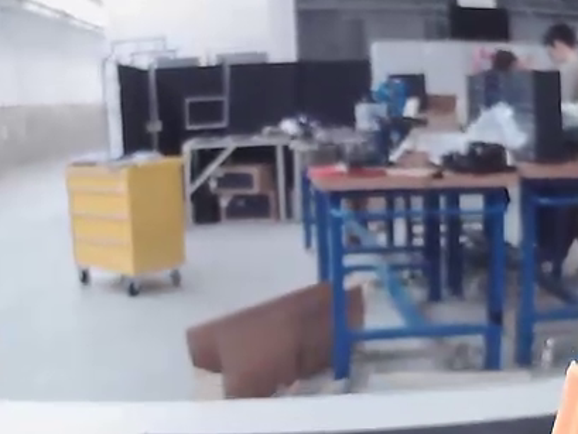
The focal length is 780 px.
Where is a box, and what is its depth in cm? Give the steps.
Position in the image: (236, 207)
Edge pixels: (221, 208), (276, 205)
Size in pixels = sqrt((276 - 221)^2 + (208 - 205)^2) = 55 px
True size ≈ 52.4 cm
Distance = focal length * true size / size in pixels = 780 * 52.4 / 55 = 743.1 cm
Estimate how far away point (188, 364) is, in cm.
355.1
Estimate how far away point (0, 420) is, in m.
1.081
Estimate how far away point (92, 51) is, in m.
10.161
